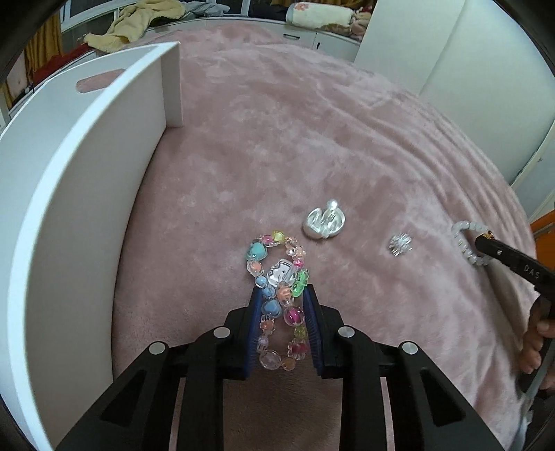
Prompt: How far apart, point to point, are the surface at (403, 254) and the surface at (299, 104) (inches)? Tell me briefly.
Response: The straight-line distance between the surface at (403, 254) and the surface at (299, 104) is 8.9 inches.

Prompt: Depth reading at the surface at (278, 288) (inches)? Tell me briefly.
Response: The range from the camera to the surface at (278, 288) is 4.9 inches.

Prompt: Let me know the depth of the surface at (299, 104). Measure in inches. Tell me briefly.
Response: The z-distance from the camera to the surface at (299, 104) is 9.6 inches.

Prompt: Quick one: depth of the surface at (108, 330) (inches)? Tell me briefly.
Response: The distance between the lens and the surface at (108, 330) is 3.8 inches.

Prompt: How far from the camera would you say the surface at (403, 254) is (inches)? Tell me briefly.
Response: The surface at (403, 254) is at a depth of 6.3 inches.

